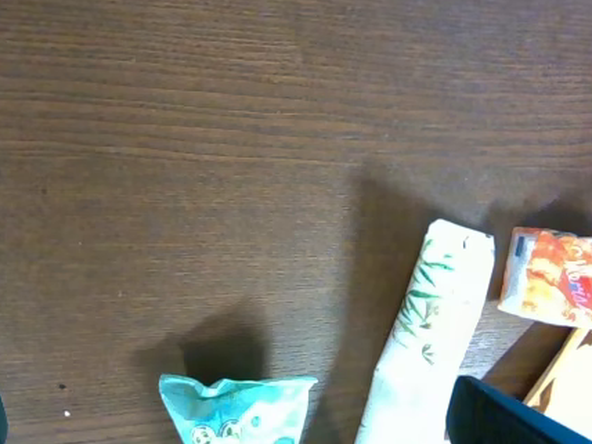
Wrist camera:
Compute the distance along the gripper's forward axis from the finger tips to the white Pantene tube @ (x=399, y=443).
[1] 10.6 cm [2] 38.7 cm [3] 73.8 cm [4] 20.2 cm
1
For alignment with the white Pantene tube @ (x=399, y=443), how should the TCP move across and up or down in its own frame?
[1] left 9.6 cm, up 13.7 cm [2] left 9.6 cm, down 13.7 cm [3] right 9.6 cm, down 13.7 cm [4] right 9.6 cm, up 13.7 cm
3
